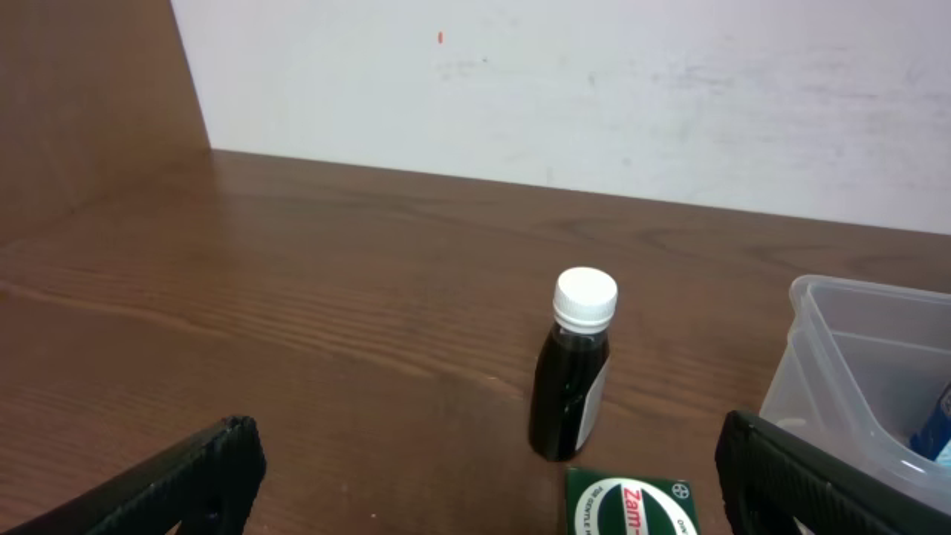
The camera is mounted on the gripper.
### Swinging the camera left or right would put the container at (x=872, y=342) closer to the centre of view. Which is it?
a) right
b) left
a

### Which vertical line of a 3x3 composition grid lies closer to the container at (x=872, y=342): right or left?
a) left
b) right
b

